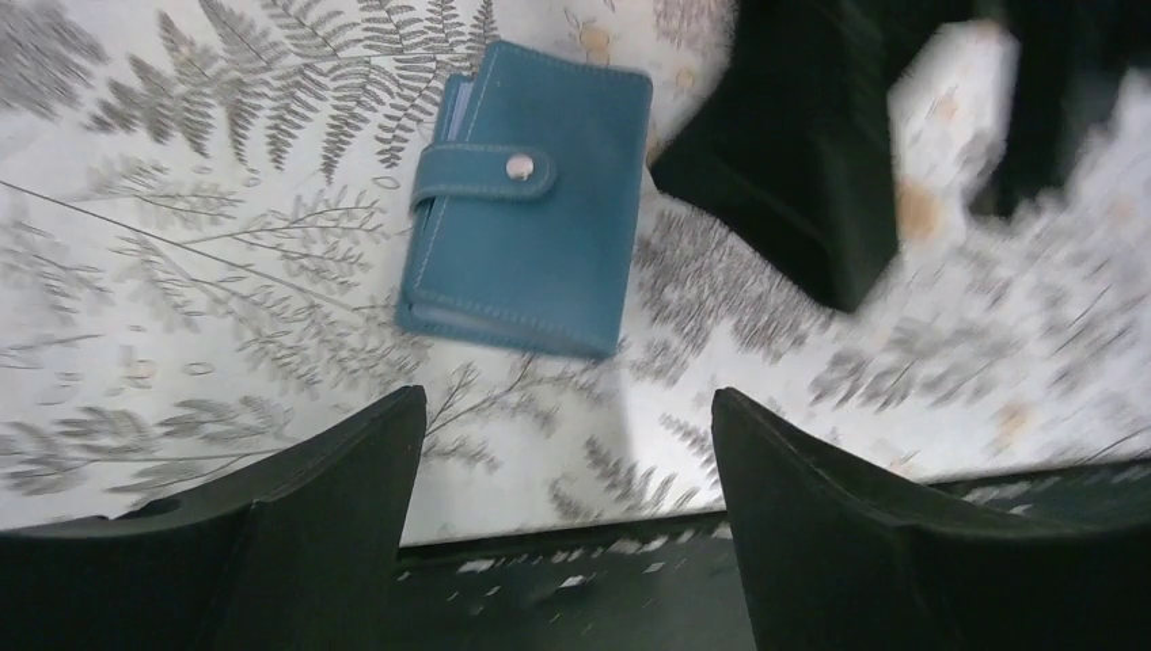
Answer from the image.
The breadth of the blue wallet at 525,193 is about 7.8 cm.
In camera coordinates, the blue wallet at 525,193 has a depth of 19.5 cm.
